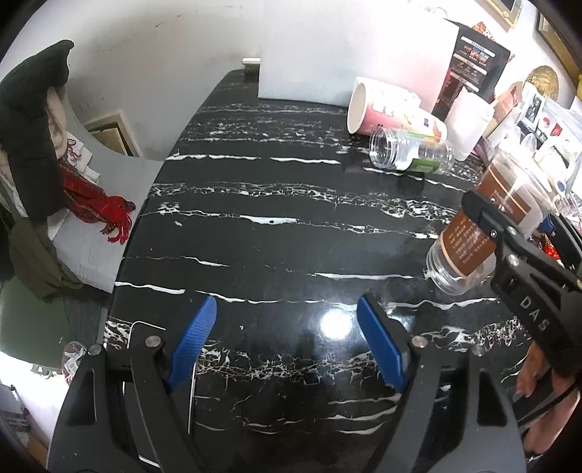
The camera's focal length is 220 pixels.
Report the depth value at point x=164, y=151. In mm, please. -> Close to 741mm.
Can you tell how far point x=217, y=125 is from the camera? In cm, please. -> Around 32.6cm.
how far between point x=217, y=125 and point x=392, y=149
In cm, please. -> Roughly 27.0cm.
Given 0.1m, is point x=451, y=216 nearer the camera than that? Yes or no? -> No
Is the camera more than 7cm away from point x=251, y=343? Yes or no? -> Yes
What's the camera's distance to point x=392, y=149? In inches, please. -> I'd say 9.6in.
